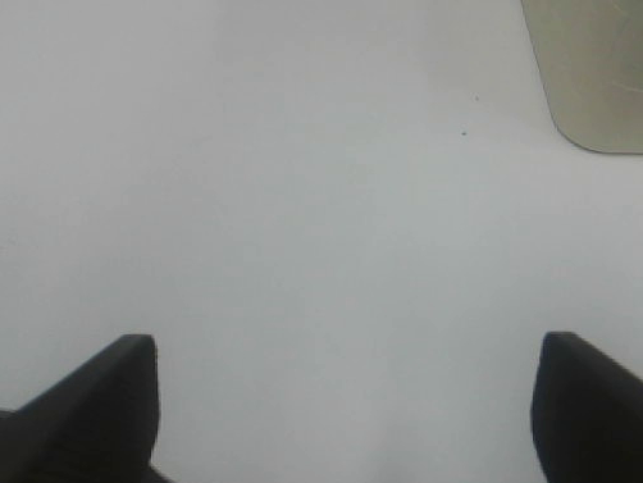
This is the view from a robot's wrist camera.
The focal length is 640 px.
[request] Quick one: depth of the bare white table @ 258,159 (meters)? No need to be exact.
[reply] 0.41 m.
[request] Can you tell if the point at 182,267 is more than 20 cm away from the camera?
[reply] Yep.
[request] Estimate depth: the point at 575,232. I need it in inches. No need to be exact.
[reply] 15 in.
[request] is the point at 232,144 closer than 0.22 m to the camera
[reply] Nope.
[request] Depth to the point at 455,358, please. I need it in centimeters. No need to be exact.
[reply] 35 cm.
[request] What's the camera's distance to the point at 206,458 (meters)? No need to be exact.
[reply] 0.32 m.
